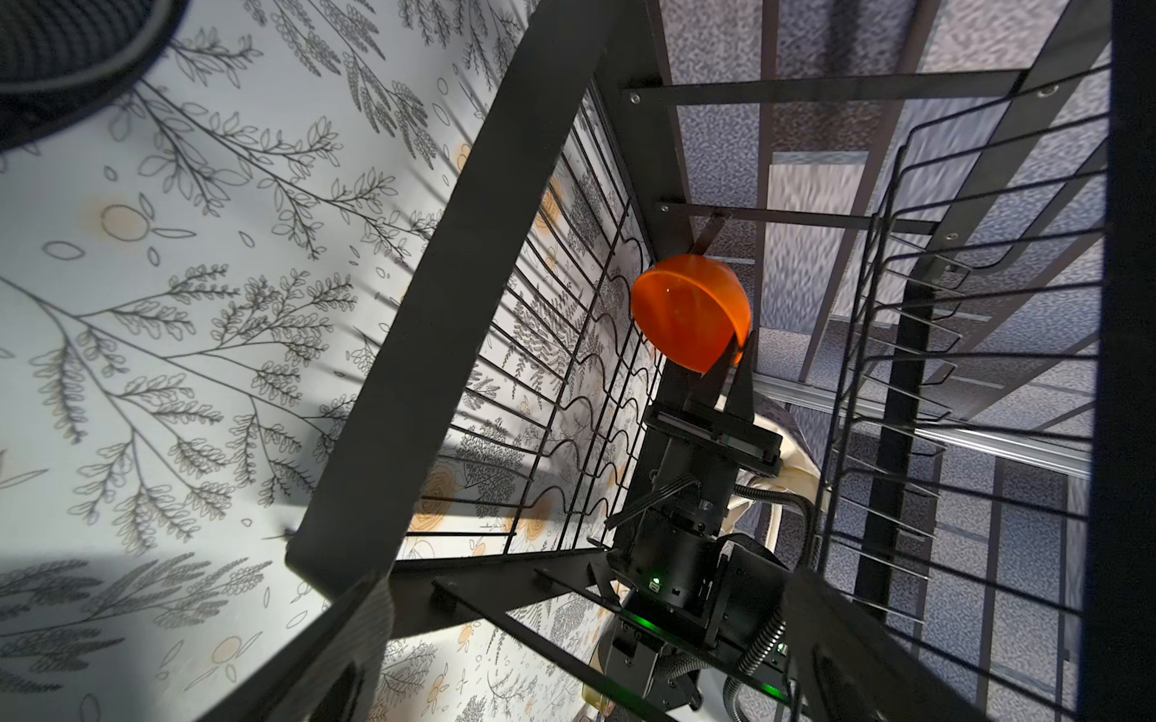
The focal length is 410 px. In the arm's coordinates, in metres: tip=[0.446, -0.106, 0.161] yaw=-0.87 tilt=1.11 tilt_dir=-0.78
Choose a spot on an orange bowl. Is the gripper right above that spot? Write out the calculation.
Orange bowl: at (688, 313)
Going straight down, the gripper lands at: (258, 439)
Offset right in the image ≈ 0.291 m
Offset up in the image ≈ -0.019 m, after correcting for the viewing angle (in raw pixels, the point is above the landing spot)
Image right, in the arm's axes = (cos(yaw), sin(yaw)) = (cos(-0.87), sin(-0.87)) = (0.645, -0.764)
Image up, in the arm's axes = (-sin(yaw), cos(yaw)) = (0.764, 0.645)
Move = offset right × image right + offset up × image up = 0.291 × (0.645, -0.764) + (-0.019) × (0.764, 0.645) = (0.173, -0.235) m
Target = tip + move = (0.446, -0.106) + (0.173, -0.235) = (0.619, -0.341) m
Length of the move = √(0.173² + (-0.235)²) = 0.292 m
Lined up (within 0.02 m)? 0.292 ≥ 0.02, so no
